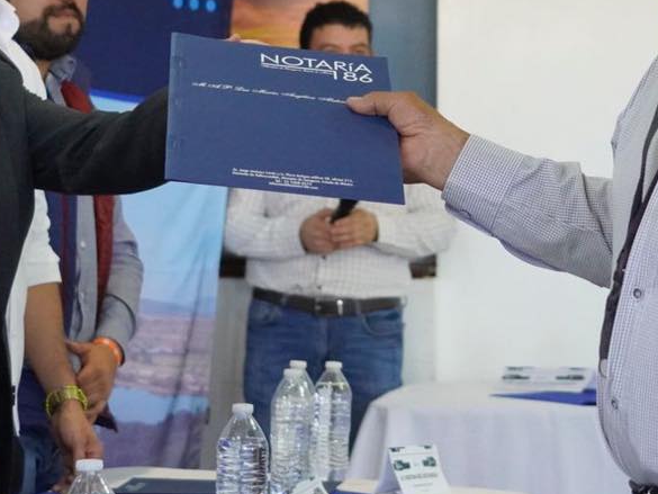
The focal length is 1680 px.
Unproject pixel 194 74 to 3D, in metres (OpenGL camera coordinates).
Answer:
(-0.18, 0.24, -2.28)

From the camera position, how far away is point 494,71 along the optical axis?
632 cm

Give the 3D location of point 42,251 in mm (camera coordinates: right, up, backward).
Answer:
(-568, -9, -3302)

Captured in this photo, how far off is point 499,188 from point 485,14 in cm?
403

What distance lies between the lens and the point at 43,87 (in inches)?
140

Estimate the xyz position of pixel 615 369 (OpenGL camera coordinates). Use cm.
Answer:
(34, -14, -199)

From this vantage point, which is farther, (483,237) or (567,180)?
(483,237)

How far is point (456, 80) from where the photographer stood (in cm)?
632

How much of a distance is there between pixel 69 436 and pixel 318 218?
289 cm

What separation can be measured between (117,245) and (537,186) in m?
1.83

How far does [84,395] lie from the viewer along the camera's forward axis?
3.15 m

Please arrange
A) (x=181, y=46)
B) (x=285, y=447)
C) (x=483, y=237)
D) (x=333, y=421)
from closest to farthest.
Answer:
(x=181, y=46) → (x=285, y=447) → (x=333, y=421) → (x=483, y=237)

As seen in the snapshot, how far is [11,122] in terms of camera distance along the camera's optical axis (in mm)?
2618

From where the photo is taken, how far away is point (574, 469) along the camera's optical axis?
4757 millimetres

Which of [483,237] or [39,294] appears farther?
[483,237]

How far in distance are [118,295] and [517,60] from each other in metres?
2.77

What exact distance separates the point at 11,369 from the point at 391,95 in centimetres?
73

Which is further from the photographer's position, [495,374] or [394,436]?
[495,374]

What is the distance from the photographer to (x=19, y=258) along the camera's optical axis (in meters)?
2.52

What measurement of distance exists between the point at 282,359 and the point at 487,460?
1.14 metres

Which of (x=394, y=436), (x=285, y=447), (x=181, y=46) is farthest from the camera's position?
(x=394, y=436)

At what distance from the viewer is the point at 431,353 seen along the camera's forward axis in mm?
6366

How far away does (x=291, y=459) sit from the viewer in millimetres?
3202
